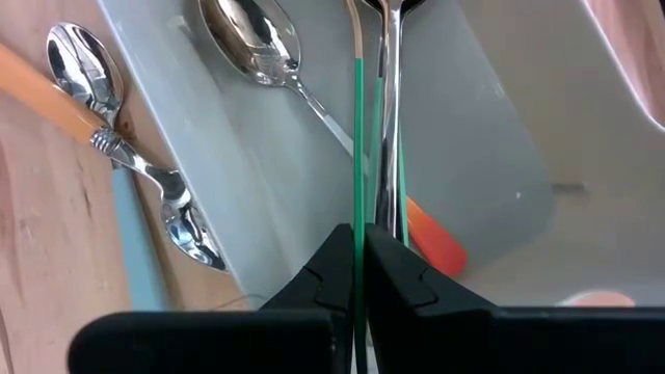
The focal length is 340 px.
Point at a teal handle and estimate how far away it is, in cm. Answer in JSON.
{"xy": [149, 296], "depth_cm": 15.9}
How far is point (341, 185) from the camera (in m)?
0.164
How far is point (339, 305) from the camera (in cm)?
6.0
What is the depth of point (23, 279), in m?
0.163
